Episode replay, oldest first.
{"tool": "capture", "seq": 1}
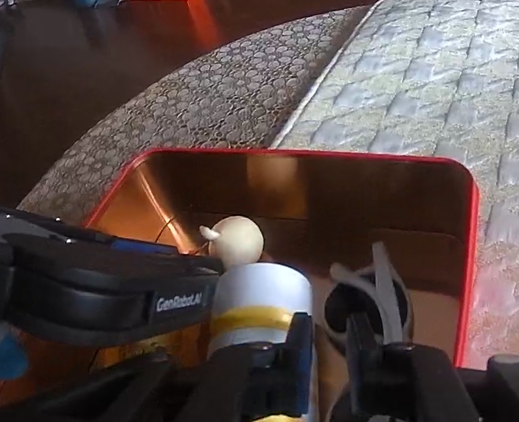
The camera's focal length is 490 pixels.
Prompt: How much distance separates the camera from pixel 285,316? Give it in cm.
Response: 18.7 cm

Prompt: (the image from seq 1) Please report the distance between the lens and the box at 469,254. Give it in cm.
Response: 16.7 cm

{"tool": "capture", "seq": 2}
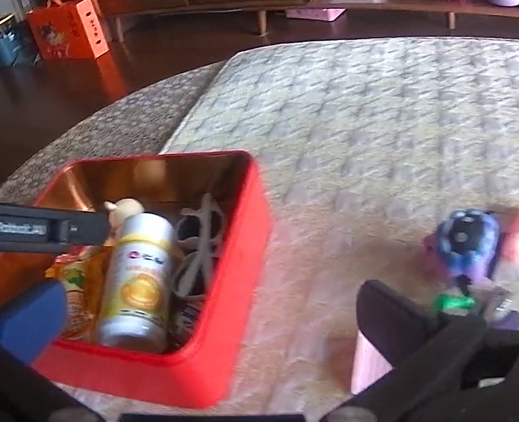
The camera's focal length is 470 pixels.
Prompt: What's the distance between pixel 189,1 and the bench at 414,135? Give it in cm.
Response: 177.7 cm

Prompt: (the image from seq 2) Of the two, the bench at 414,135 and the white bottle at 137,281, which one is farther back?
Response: the bench

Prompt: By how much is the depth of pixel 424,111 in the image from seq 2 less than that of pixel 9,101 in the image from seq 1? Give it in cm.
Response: 150.8 cm

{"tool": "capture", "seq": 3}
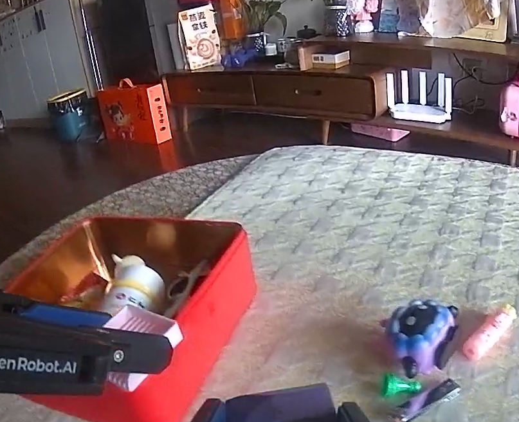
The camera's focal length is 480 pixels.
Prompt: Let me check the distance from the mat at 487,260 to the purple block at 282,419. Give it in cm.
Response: 35.2 cm

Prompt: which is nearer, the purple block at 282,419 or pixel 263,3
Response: the purple block at 282,419

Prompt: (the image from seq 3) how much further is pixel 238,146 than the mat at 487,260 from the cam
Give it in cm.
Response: 178.3 cm

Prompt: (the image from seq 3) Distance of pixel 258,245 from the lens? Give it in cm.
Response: 49.5 cm

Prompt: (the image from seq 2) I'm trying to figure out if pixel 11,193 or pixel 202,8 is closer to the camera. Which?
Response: pixel 11,193

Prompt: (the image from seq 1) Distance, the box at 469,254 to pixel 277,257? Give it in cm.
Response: 12.0 cm

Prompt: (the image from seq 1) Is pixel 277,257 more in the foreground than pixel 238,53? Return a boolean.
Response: true

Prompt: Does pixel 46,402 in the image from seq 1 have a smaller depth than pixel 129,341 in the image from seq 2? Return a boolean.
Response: true

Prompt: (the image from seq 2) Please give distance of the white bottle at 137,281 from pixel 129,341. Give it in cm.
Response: 4.3 cm

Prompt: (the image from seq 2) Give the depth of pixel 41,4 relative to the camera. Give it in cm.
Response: 235.0 cm

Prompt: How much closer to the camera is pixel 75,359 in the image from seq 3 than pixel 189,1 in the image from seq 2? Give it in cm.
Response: 178.3 cm

